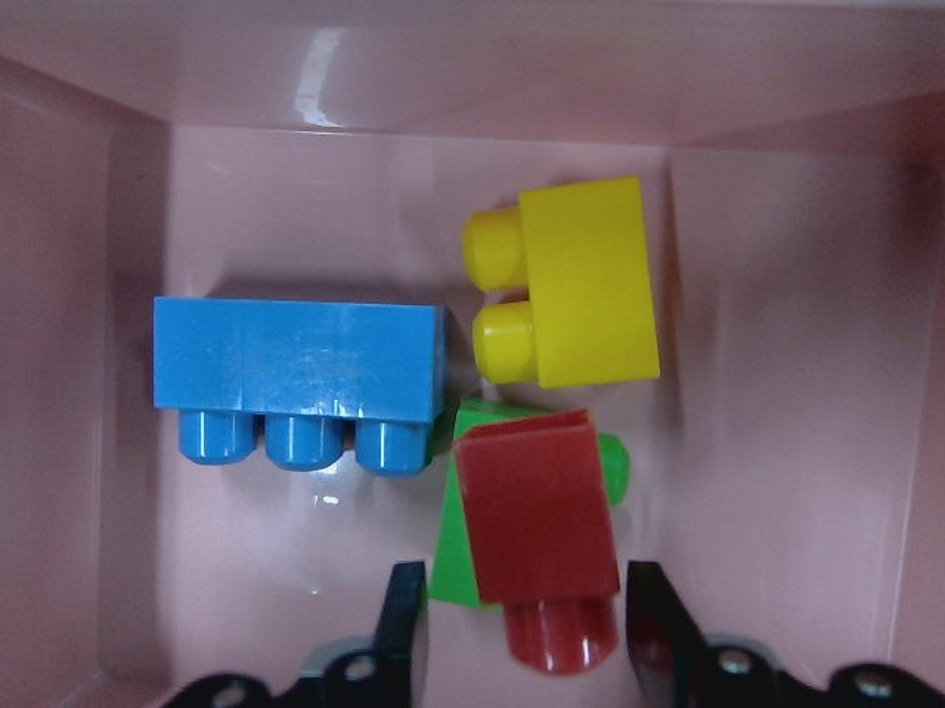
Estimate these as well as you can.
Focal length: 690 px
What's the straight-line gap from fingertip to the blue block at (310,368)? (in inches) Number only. 4.2
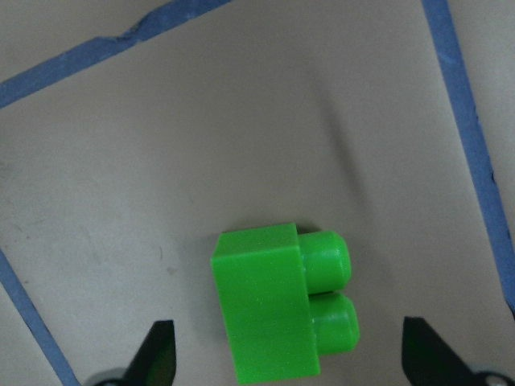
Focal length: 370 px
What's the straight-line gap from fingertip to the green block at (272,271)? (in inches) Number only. 1.0
